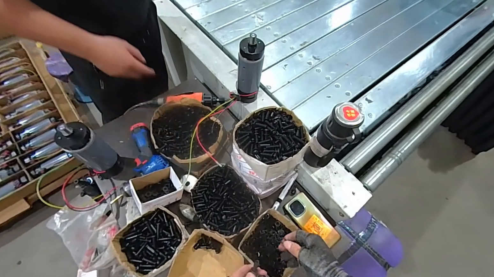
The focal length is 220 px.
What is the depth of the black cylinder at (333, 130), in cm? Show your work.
Edge pixels: (358, 106), (312, 167)
Actual size parallel to the image plane ≈ 19.0 cm
Apparent size = √((358 − 312)² + (167 − 106)²) = 76 px
Depth = focal length × actual size ÷ apparent size = 220 × 19.0 ÷ 76 = 55.0 cm
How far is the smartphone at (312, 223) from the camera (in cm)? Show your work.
Edge pixels: (292, 198), (332, 246)
Actual size parallel to the image plane ≈ 18.4 cm
Apparent size = √((332 − 292)² + (246 − 198)²) = 62 px
Depth = focal length × actual size ÷ apparent size = 220 × 18.4 ÷ 62 = 65.3 cm
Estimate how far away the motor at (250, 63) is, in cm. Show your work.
Edge pixels: (252, 33), (248, 103)
Actual size parallel to the image plane ≈ 21.5 cm
Apparent size = √((252 − 248)² + (103 − 33)²) = 70 px
Depth = focal length × actual size ÷ apparent size = 220 × 21.5 ÷ 70 = 67.6 cm
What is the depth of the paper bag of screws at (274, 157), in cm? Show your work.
Edge pixels: (238, 172), (302, 122)
Actual size parallel to the image plane ≈ 21.3 cm
Apparent size = √((302 − 238)² + (172 − 122)²) = 81 px
Depth = focal length × actual size ÷ apparent size = 220 × 21.3 ÷ 81 = 57.9 cm
